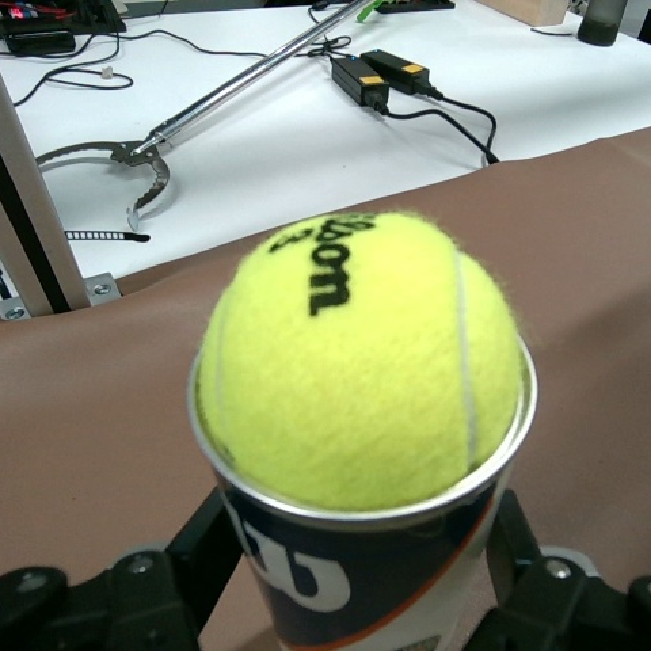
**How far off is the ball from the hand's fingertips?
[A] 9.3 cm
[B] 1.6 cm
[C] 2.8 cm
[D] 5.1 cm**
[A] 9.3 cm

